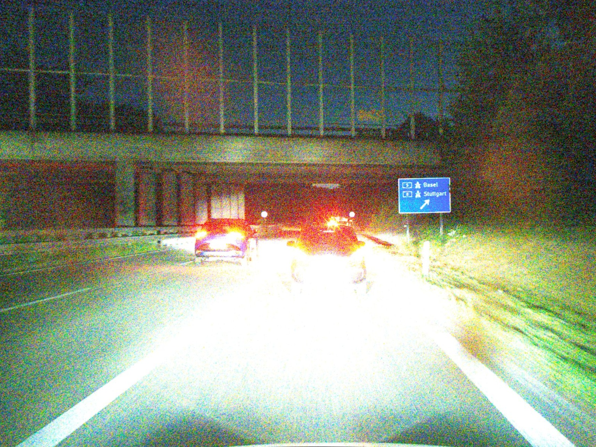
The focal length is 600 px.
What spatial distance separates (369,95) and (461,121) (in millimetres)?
10907

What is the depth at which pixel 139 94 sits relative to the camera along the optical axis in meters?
33.7

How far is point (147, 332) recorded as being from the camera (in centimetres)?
829

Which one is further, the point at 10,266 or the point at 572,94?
the point at 572,94

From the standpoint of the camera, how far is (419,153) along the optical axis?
123ft

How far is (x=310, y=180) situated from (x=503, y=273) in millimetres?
42169

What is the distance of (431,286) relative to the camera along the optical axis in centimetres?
1232

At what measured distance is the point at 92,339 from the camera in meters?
7.73

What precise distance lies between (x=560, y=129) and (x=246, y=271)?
11.2m

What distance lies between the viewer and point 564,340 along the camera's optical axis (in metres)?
7.21

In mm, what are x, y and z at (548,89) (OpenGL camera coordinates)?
(9039, 4594, -21397)

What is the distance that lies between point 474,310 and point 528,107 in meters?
13.7

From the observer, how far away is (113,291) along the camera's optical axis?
512 inches

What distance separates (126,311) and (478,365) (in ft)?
20.0

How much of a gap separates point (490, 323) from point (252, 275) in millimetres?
10305

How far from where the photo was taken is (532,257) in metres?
18.3

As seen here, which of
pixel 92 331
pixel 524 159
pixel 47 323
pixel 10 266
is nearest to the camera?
pixel 92 331

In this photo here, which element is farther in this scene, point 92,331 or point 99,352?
point 92,331

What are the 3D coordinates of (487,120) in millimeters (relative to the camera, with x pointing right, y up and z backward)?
(8270, 4296, -26024)

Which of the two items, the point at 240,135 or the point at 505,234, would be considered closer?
the point at 505,234

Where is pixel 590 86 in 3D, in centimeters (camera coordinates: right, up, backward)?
(1007, 448, -2037)

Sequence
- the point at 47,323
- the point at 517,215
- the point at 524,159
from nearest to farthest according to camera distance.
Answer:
the point at 47,323 → the point at 524,159 → the point at 517,215

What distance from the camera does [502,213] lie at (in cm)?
2662
